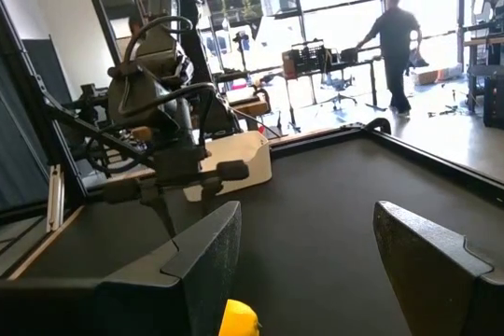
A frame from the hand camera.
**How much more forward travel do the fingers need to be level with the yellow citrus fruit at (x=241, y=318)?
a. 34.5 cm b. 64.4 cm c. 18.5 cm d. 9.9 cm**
d

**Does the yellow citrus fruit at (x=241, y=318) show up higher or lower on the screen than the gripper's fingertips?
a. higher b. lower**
b

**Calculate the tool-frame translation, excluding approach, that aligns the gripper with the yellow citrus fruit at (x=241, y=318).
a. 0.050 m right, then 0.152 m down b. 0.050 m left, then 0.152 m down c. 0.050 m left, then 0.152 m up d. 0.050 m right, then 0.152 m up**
b

